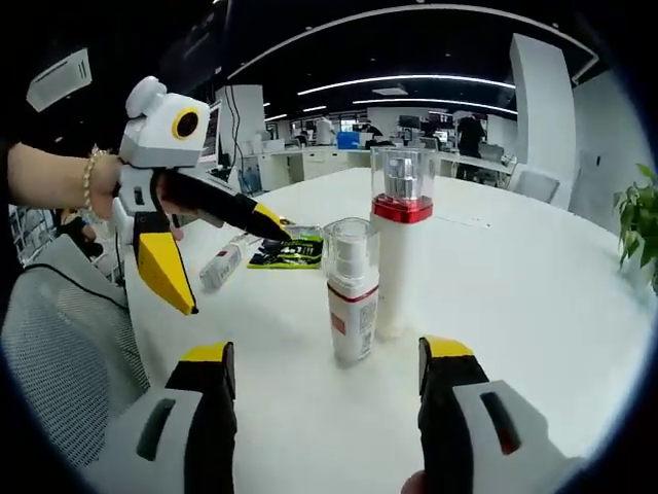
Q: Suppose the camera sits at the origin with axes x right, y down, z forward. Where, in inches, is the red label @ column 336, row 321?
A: 0.3, 2.1, 5.9
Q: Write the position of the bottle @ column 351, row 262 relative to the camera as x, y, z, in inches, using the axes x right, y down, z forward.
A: 0.6, 0.3, 5.0
